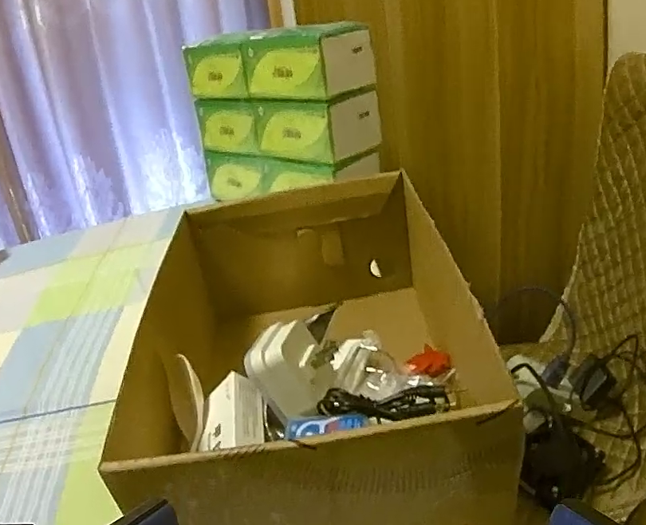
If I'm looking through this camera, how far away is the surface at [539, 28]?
~854 mm

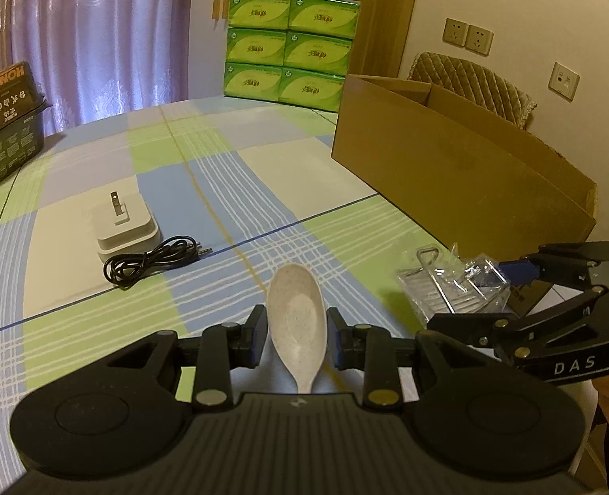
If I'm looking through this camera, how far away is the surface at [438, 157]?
~267 mm

